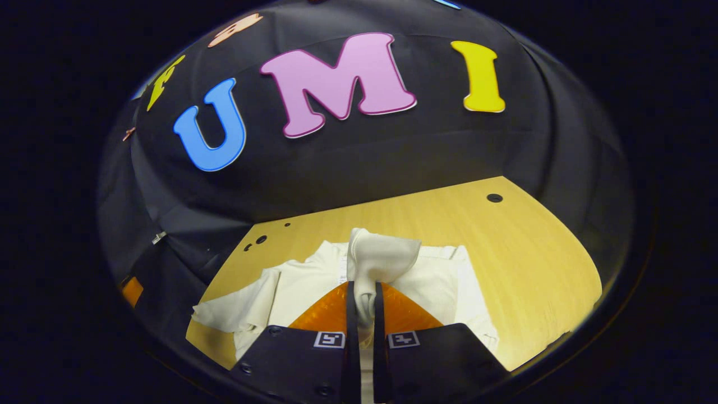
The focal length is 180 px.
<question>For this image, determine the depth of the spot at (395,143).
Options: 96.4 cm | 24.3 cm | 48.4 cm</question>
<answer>48.4 cm</answer>
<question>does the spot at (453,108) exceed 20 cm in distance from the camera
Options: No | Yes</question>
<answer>Yes</answer>
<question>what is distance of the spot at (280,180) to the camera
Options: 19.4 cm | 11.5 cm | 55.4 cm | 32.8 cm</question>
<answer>55.4 cm</answer>
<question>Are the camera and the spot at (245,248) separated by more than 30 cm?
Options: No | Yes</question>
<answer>Yes</answer>
